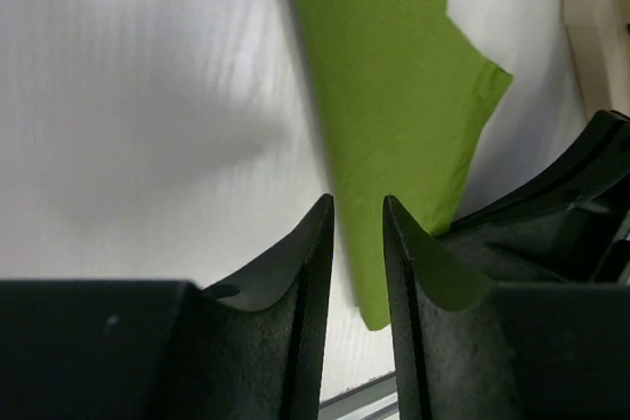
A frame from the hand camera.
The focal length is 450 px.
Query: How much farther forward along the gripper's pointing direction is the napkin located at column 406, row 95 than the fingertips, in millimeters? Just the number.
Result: 54
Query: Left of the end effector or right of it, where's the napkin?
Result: right
